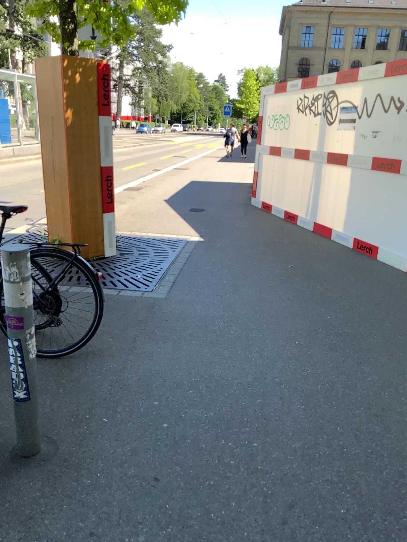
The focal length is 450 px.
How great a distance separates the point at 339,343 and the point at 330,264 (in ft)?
6.30

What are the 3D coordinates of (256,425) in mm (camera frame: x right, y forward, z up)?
(260, 2250, -781)

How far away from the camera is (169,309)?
3645mm

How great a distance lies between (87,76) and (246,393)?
3427 mm

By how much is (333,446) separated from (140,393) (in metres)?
1.04

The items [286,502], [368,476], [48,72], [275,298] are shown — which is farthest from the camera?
[48,72]

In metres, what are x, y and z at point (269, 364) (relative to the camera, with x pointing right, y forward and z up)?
(0.41, 2.84, -0.60)

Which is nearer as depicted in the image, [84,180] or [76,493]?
[76,493]

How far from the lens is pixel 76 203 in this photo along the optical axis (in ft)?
15.5

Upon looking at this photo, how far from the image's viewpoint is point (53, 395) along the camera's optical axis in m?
2.44

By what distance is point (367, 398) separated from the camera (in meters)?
2.49

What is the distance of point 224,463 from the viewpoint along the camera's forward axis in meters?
1.99

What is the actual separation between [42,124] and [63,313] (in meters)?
2.37

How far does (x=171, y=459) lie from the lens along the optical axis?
2006 millimetres

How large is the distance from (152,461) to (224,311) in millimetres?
1769

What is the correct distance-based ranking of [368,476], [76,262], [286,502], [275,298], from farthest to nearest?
[275,298]
[76,262]
[368,476]
[286,502]

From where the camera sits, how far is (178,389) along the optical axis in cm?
255

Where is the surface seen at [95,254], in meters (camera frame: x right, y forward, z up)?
(-1.20, 4.97, 0.17)

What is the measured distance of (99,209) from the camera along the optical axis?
16.2 ft

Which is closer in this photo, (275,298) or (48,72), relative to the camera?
(275,298)

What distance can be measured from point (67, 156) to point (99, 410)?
3086mm

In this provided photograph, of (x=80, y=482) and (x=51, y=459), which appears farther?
(x=51, y=459)

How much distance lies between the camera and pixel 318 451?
2.08 meters
